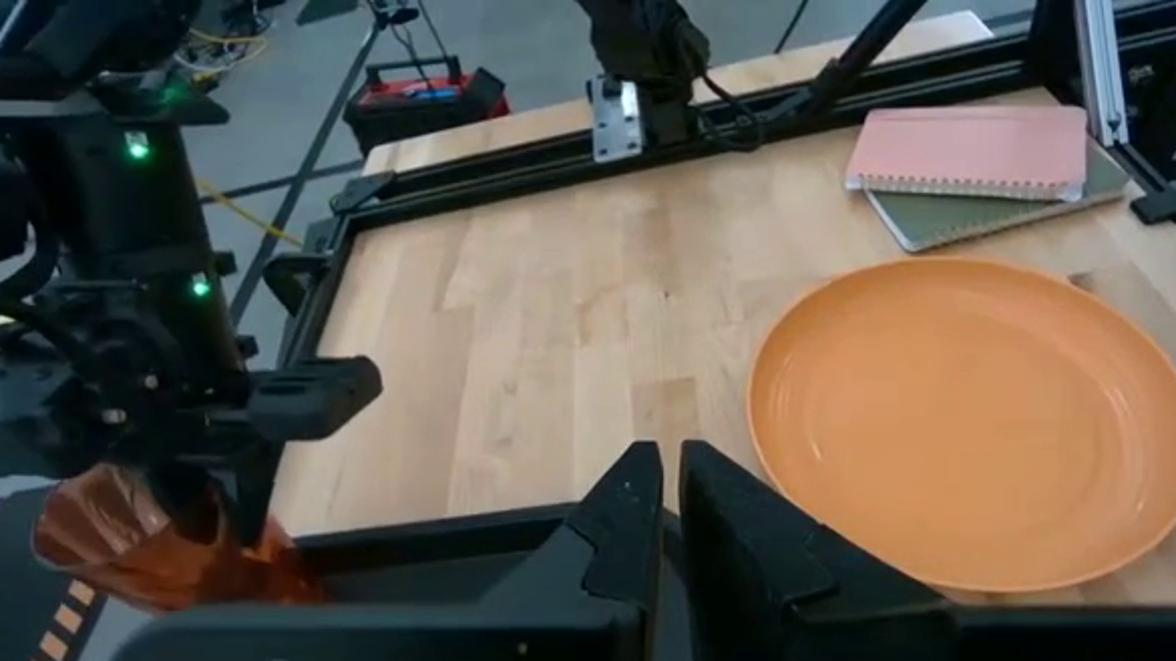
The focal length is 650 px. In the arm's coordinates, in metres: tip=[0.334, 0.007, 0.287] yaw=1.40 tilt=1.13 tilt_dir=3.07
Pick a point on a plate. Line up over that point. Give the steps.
Plate: at (975, 428)
Spot straight below the gripper: below the picture
Error right in the picture: about 0.171 m
Error up in the picture: about 0.208 m
Picture right, in the arm's axes = (cos(yaw), sin(yaw)) = (cos(1.40), sin(1.40)) = (0.170, 0.985)
Picture up, in the arm's axes = (-sin(yaw), cos(yaw)) = (-0.985, 0.170)
Move = error right * picture right + error up * picture up = 0.171 * (0.170, 0.985) + 0.208 * (-0.985, 0.170) = (-0.176, 0.204) m
Goal = tip + move = (0.334, 0.007) + (-0.176, 0.204) = (0.158, 0.211) m
Distance to move = sqrt((-0.176)^2 + 0.204^2) = 0.269 m
Lined up before moving (within 0.02 m)? 0.269 >= 0.02, so no
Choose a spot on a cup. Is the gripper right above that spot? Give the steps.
Cup: at (171, 563)
Spot straight below the gripper: below the picture
Error right in the picture: about -0.271 m
Error up in the picture: about 0.092 m
Picture right, in the arm's axes = (cos(yaw), sin(yaw)) = (cos(1.40), sin(1.40)) = (0.170, 0.985)
Picture up, in the arm's axes = (-sin(yaw), cos(yaw)) = (-0.985, 0.170)
Move = error right * picture right + error up * picture up = -0.271 * (0.170, 0.985) + 0.092 * (-0.985, 0.170) = (-0.137, -0.251) m
Goal = tip + move = (0.334, 0.007) + (-0.137, -0.251) = (0.197, -0.244) m
Distance to move = sqrt((-0.137)^2 + (-0.251)^2) = 0.286 m
Lined up (within 0.02 m)? 0.286 >= 0.02, so no
